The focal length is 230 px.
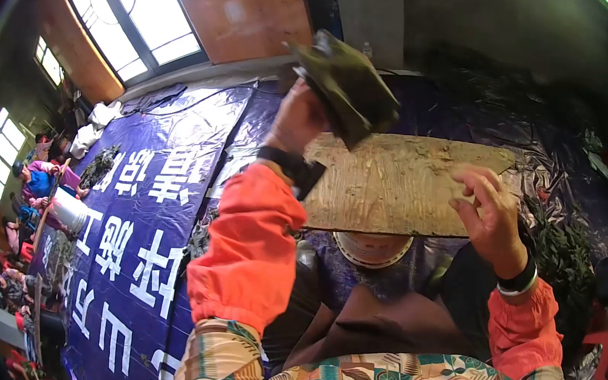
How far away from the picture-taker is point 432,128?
107.8cm

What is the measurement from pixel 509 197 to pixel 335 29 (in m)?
1.611

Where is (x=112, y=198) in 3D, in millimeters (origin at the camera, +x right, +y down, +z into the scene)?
(-1562, 64, 1421)

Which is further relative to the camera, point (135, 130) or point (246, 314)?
point (135, 130)

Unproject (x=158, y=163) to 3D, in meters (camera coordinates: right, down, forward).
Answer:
(-1.058, -0.196, 1.448)

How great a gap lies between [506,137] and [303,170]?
134.9 centimetres

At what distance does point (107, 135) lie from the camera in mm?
2056

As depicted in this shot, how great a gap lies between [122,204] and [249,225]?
1.683 meters

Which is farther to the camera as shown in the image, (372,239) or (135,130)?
(135,130)

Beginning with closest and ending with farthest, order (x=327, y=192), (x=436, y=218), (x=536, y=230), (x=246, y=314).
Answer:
(x=246, y=314)
(x=436, y=218)
(x=327, y=192)
(x=536, y=230)

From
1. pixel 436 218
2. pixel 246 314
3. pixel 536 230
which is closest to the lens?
pixel 246 314

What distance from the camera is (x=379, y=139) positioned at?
2.046 feet

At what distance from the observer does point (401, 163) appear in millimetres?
572

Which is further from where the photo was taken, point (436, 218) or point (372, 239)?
point (372, 239)

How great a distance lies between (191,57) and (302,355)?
2498 mm

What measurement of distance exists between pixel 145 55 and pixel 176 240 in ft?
7.530

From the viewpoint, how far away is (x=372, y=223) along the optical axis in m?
0.506

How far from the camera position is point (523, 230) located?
219mm

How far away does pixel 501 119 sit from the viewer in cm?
101.1

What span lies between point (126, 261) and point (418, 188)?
154.8 centimetres

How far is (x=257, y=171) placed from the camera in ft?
1.021

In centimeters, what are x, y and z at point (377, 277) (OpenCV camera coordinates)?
(26.9, 32.7, 79.7)

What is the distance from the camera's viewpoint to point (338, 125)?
32.2 centimetres
